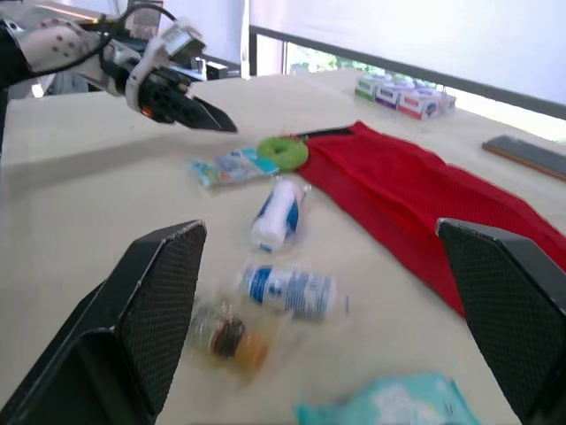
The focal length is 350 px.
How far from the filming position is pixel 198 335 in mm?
226

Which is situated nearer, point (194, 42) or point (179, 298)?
point (179, 298)

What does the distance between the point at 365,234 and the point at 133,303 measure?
294 mm

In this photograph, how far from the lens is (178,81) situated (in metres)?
0.41

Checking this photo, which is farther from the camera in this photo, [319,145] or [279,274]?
[319,145]

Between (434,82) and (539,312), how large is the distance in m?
0.92

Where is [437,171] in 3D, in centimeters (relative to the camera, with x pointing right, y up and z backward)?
(18.4, 5.1, -41.4)

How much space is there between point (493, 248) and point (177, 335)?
0.241 feet

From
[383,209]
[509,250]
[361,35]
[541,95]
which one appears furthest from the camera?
[361,35]

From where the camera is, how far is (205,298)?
0.26 meters

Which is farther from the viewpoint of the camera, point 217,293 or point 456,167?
point 456,167

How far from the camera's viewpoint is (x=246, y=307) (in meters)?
0.26

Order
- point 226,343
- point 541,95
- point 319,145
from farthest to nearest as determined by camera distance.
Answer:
point 541,95, point 319,145, point 226,343

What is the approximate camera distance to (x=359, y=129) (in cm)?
53.7

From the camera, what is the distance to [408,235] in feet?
1.06

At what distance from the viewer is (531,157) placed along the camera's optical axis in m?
0.49

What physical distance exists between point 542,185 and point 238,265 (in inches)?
15.77

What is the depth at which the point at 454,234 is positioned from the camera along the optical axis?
9.3 cm

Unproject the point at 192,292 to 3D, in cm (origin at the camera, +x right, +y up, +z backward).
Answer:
(-2.4, -2.1, -9.0)

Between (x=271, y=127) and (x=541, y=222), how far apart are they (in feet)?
1.22

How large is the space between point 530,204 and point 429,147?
0.531ft

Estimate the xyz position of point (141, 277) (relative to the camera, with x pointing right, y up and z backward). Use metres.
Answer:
(-0.027, -0.012, -0.066)

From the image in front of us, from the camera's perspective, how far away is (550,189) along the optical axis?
1.400ft
